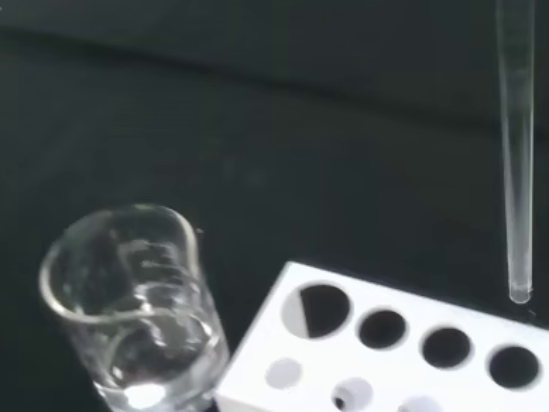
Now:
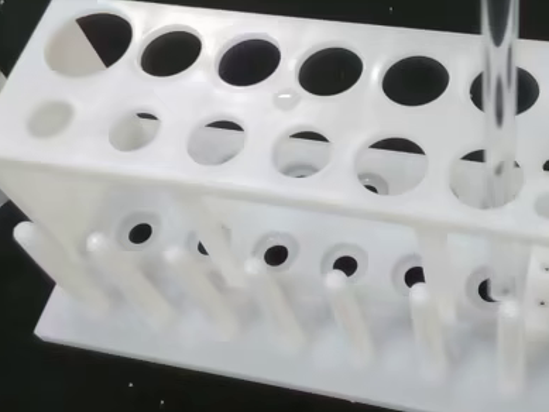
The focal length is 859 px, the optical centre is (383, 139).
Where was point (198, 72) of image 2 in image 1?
[404, 349]
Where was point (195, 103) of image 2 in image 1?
[402, 377]
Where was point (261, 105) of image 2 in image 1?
[457, 387]
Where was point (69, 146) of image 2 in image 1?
[300, 399]
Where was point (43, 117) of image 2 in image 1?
[278, 372]
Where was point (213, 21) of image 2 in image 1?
[417, 307]
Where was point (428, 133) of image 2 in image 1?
out of view
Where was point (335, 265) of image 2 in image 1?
out of view
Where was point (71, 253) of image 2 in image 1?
out of view
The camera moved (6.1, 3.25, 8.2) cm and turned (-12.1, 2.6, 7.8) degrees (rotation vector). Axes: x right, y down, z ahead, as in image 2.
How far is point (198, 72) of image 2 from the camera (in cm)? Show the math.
Same point in image 1: (404, 349)
Lens distortion: small
Corrected for the turn = (404, 349) rotated by (12.1, -2.6, -7.8) degrees = (380, 162)
Shift in x = 380 - 198 = 182 px
Pixels from centre = 380 - 383 = -3 px
Depth = (focal length * move right - pixels from centre * move ahead) / shift = (859 * 6.1 - (-3) * 8.2) / 182 = (5239.9 - (-24.6)) / 182 = 5264.5 / 182 = 28.9 cm
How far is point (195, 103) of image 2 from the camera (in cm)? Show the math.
Same point in image 1: (402, 377)
Lens distortion: small
Corrected for the turn = (402, 377) rotated by (12.1, -2.6, -7.8) degrees = (382, 188)
Shift in x = 382 - 195 = 187 px
Pixels from centre = 382 - 383 = -1 px
Depth = (focal length * move right - pixels from centre * move ahead) / shift = (859 * 6.1 - (-1) * 8.2) / 187 = (5239.9 - (-8.2)) / 187 = 5248.1 / 187 = 28.1 cm
